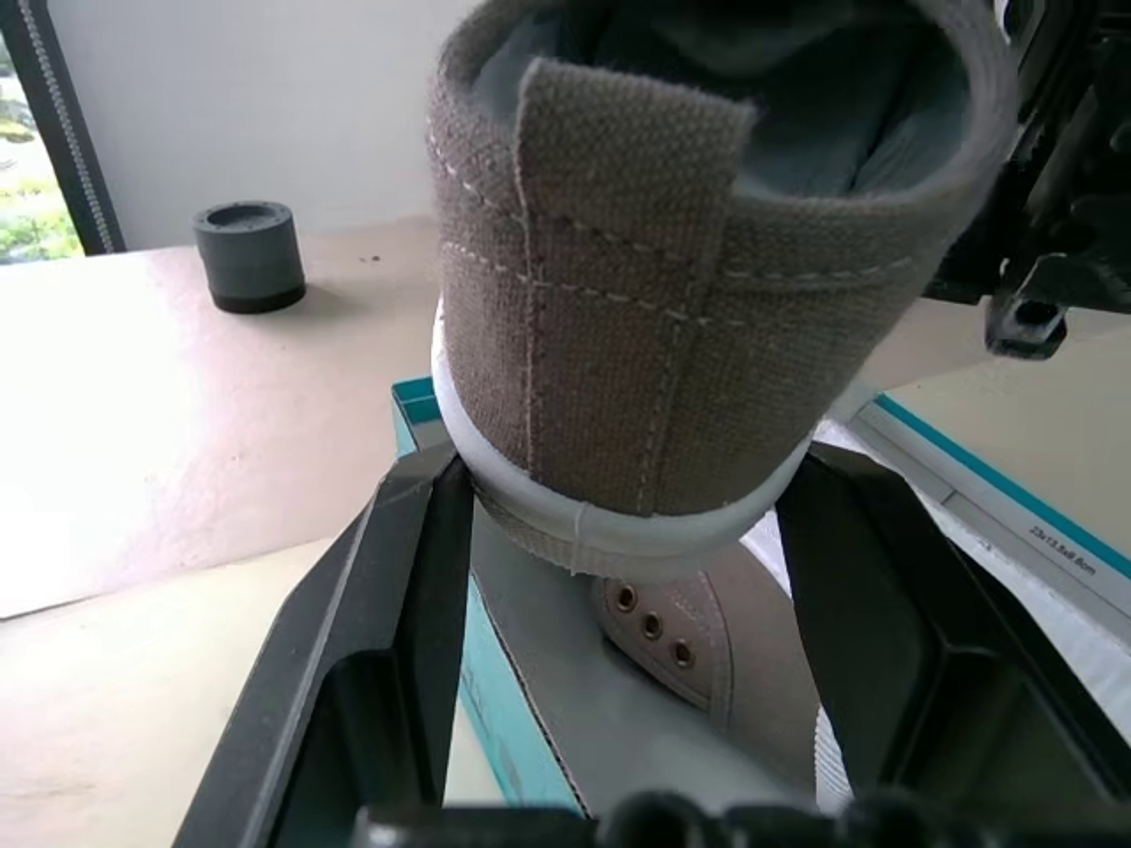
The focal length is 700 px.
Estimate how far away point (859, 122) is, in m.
0.076
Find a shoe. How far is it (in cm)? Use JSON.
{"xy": [690, 228], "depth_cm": 5.3}
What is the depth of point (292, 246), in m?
0.395
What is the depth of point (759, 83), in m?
0.075
